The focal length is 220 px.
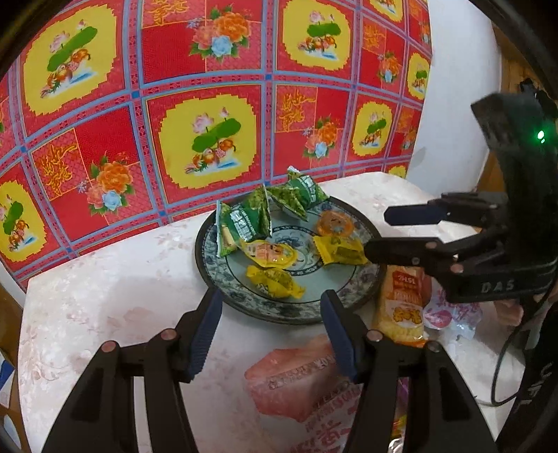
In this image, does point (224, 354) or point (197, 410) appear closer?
point (197, 410)

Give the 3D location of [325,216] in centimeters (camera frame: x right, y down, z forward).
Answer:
(4.8, -1.0, 21.9)

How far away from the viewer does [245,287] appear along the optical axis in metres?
0.16

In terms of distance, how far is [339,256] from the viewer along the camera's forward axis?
7.11 inches

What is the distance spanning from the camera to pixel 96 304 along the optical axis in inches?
5.28

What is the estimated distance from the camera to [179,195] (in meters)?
0.24

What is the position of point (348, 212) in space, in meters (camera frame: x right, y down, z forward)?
(0.078, -0.016, 0.231)

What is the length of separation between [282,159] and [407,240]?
0.21 metres

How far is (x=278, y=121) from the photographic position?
0.25 meters

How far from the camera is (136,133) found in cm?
17.0

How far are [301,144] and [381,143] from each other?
0.677 ft

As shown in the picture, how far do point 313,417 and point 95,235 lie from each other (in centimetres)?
28.5

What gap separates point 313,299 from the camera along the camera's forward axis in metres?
0.16

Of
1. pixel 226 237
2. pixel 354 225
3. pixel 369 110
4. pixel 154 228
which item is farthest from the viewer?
pixel 369 110

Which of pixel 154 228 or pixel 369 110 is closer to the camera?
pixel 154 228

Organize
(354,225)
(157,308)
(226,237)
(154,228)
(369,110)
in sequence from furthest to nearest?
(369,110), (154,228), (354,225), (226,237), (157,308)

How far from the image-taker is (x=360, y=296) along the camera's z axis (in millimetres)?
148

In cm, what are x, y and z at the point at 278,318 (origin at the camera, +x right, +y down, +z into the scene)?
(0.0, 5.9, 12.9)

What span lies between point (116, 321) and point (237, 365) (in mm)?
109

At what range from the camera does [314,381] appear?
82 mm

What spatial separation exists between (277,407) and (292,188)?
0.18 meters

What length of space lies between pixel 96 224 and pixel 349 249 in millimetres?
279

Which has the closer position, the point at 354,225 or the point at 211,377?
the point at 211,377
